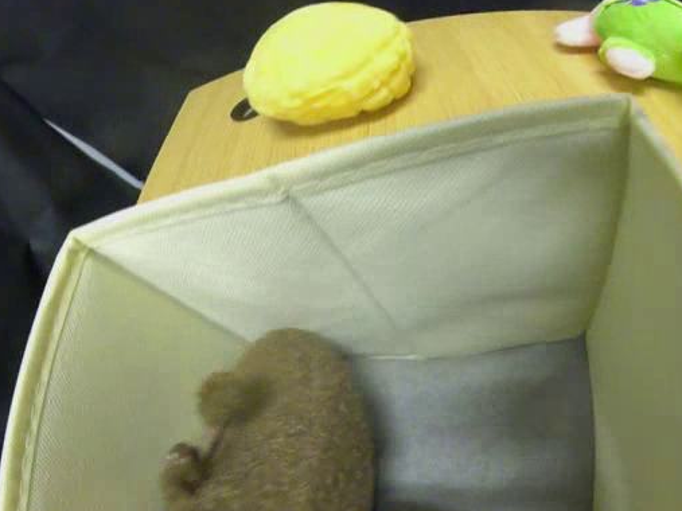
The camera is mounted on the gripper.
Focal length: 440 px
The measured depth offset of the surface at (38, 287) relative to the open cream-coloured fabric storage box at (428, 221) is 52.0 centimeters.
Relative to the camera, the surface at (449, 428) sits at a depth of 20.3 centimeters.
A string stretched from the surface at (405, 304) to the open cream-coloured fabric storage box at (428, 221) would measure 5.9 centimeters.
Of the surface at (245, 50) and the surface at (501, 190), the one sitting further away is the surface at (245, 50).
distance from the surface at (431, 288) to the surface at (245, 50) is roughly 70.2 centimeters
